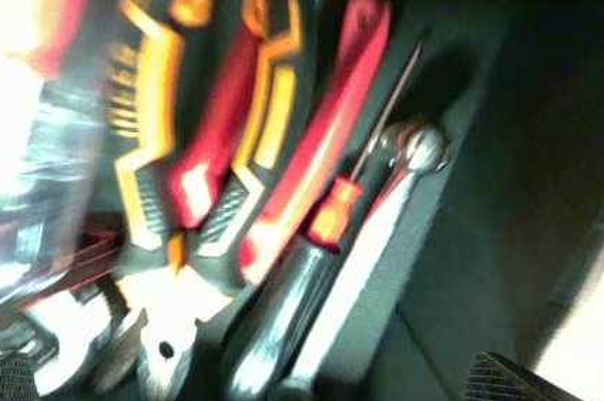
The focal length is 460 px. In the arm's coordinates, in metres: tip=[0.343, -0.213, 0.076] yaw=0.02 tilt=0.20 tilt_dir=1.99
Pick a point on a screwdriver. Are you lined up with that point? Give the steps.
Screwdriver: at (334, 214)
Spot straight below the gripper: (265, 264)
Error right in the image ≈ 0.021 m
Error up in the image ≈ 0.016 m
Image right, in the arm's axes = (cos(yaw), sin(yaw)) = (cos(0.02), sin(0.02)) = (1.000, 0.020)
Image up, in the arm's axes = (-sin(yaw), cos(yaw)) = (-0.020, 1.000)
Move = error right × image right + error up × image up = 0.021 × (1.000, 0.020) + 0.016 × (-0.020, 1.000) = (0.021, 0.016) m
Goal = tip + move = (0.343, -0.213) + (0.021, 0.016) = (0.364, -0.197) m
Distance to move = √(0.021² + 0.016²) = 0.026 m
Lined up (within 0.02 m)? 0.026 ≥ 0.02, so no
